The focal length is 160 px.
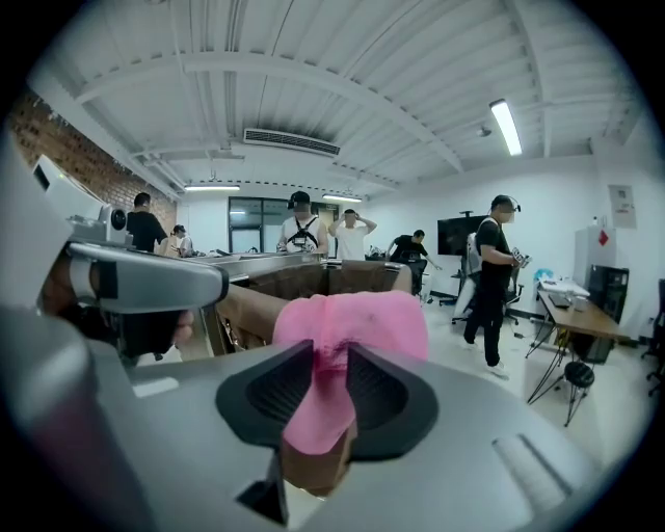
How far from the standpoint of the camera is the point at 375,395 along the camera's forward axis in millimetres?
69

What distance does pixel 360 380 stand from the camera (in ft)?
0.280

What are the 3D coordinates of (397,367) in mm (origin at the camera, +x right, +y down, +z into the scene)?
(32, 56, 67)

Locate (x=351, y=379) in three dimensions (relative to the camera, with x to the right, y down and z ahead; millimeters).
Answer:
(12, 88, 95)

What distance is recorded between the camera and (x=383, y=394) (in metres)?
0.062

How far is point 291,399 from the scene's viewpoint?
0.073 meters

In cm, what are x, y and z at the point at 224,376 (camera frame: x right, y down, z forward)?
(-4.6, 5.0, 4.8)

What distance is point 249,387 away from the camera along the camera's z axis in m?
0.047

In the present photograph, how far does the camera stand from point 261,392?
52 mm

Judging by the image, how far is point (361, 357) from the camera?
0.087 m

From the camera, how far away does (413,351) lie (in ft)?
0.346

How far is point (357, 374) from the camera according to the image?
89mm
